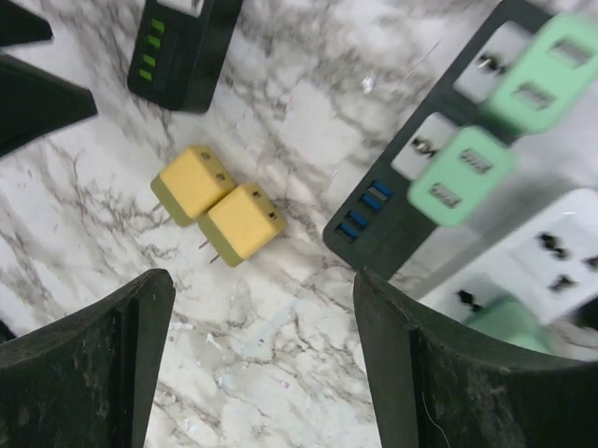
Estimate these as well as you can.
### Sliding the camera sideways to centre the green USB charger plug @ (574, 49), which way should it move, left or right?
right

### Of the two upright gridlines in a rule-of-thirds overlay, which one, right or left, is closer to the green USB charger plug @ (574, 49)?
right

